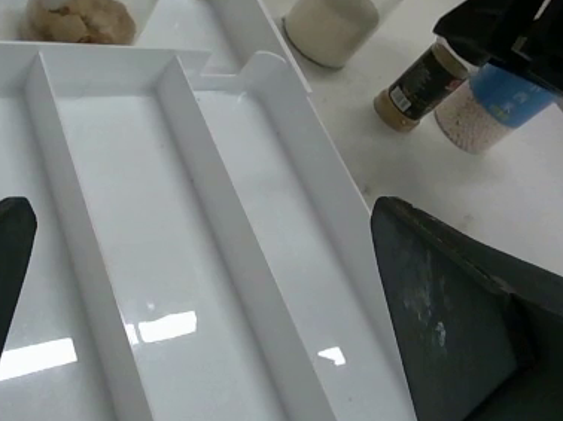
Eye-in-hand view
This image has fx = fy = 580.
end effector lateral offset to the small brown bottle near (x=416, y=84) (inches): 6.1 right
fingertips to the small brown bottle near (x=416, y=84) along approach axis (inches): 9.2
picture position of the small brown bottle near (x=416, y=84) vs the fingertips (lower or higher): higher
